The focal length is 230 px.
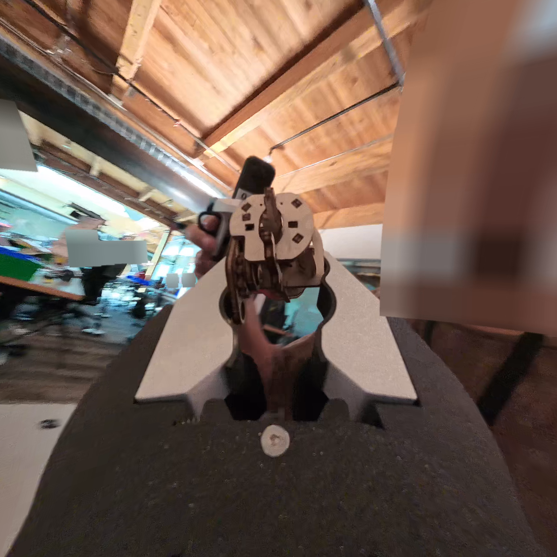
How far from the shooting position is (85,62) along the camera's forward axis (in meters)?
2.967

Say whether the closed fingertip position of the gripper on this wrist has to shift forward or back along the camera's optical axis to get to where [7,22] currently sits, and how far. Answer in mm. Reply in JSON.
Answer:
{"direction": "forward", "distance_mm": 2424}

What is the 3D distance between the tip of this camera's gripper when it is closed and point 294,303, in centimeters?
480.5

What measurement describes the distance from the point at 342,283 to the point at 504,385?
246 millimetres

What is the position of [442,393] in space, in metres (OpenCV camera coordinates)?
(0.044, 0.031, 0.063)

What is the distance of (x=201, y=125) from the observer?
3658mm

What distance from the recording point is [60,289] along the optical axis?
1.344 meters

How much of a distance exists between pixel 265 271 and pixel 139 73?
4.400 meters

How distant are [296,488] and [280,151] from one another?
411.8cm

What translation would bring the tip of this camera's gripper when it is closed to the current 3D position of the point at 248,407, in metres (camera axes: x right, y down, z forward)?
(-0.046, 0.212, 0.206)

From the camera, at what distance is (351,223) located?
14.292ft

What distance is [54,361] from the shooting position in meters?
2.060

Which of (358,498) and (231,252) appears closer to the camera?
(358,498)

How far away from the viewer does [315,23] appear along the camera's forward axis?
2014 mm

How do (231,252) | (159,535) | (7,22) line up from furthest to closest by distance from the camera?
(7,22), (231,252), (159,535)

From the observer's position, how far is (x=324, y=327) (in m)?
0.082

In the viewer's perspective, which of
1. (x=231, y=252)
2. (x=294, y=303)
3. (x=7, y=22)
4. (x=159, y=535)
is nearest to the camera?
(x=159, y=535)

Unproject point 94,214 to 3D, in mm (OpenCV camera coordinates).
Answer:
(-1762, -614, 2234)

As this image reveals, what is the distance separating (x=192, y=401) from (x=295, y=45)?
122.22 inches

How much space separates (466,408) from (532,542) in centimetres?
2.3

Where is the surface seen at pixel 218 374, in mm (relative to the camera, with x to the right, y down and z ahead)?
(-17, 28, 68)

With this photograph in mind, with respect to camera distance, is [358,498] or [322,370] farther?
[322,370]

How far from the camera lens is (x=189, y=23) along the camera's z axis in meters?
2.317

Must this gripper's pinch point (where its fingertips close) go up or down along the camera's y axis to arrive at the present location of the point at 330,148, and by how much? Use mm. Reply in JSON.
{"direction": "up", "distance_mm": 1801}

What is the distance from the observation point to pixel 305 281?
112mm

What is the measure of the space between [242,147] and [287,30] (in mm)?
1836

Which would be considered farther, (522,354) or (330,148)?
(330,148)
